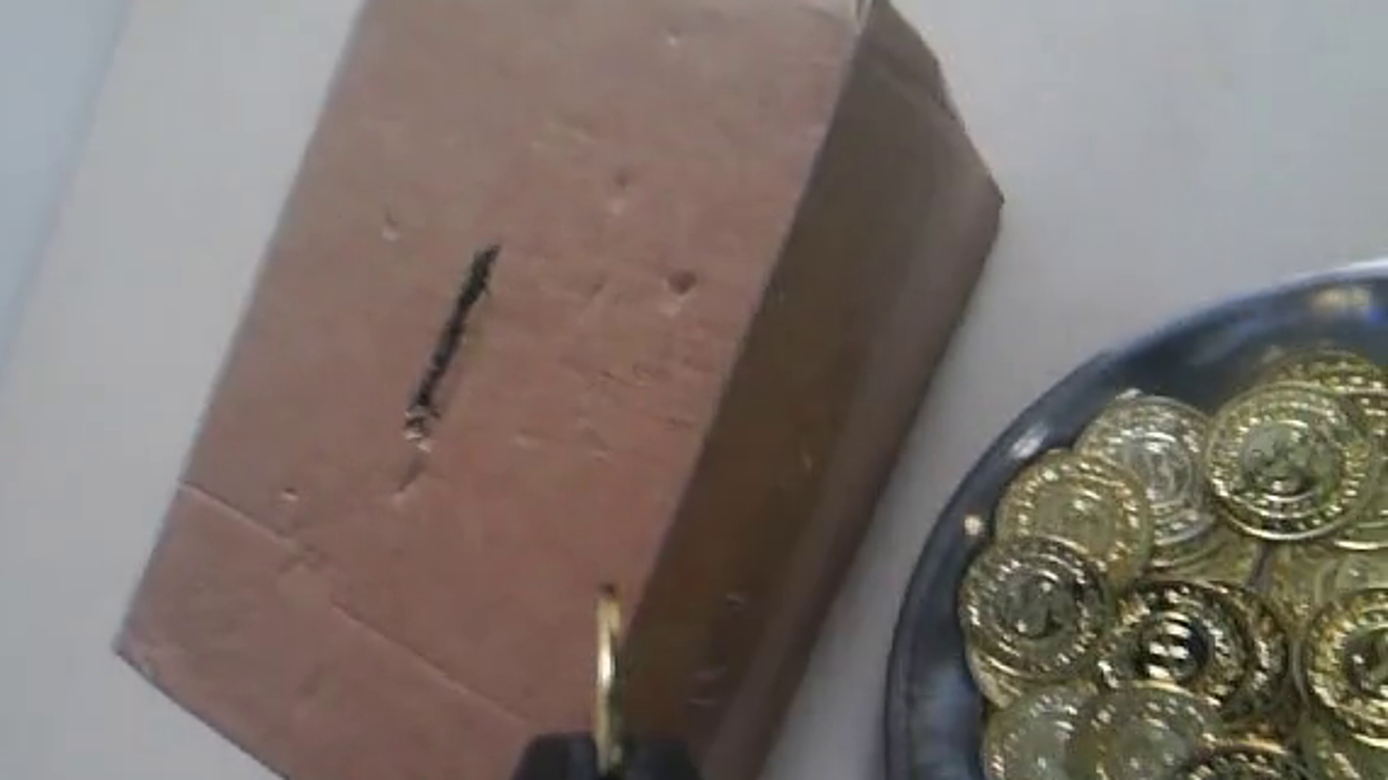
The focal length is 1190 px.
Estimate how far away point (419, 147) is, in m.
0.28
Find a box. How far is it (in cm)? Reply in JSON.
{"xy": [623, 266], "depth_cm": 24.1}
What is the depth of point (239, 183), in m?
0.47
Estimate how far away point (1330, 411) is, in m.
0.26
